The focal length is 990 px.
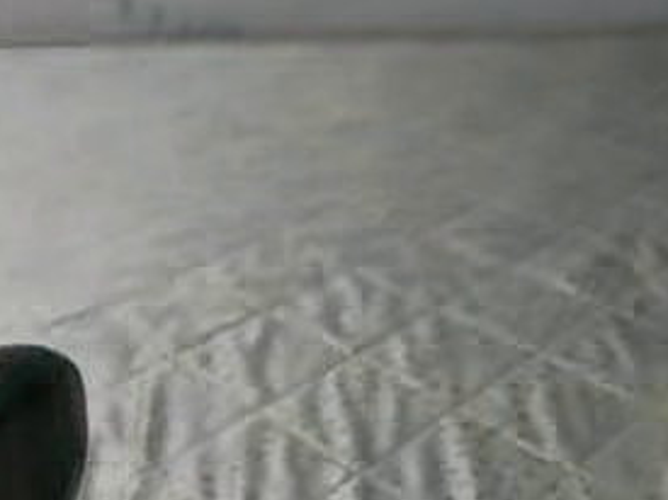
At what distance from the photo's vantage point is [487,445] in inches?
25.38

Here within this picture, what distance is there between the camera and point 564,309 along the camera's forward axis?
2.566 feet

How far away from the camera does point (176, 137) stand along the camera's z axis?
1.076 metres

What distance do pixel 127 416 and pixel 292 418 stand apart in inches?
4.53

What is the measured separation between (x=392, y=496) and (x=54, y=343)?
302 mm

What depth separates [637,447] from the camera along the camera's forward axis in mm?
641

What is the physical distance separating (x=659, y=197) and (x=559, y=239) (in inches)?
5.13

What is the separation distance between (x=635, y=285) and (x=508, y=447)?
0.235m

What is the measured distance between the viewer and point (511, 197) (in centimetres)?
94.4

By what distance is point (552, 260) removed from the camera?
844 mm

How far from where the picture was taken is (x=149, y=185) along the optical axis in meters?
0.980

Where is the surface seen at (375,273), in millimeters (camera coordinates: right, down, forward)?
(35, 21, 833)

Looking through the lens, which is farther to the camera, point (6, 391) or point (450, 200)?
point (450, 200)

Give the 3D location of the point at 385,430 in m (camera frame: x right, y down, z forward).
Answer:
(0.034, 0.123, 0.660)

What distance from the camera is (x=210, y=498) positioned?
0.605 metres

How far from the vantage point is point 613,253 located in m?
0.854

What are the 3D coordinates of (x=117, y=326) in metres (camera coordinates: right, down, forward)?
(-0.170, 0.061, 0.772)

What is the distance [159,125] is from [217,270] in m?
0.324

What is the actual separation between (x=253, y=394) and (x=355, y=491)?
4.80 inches
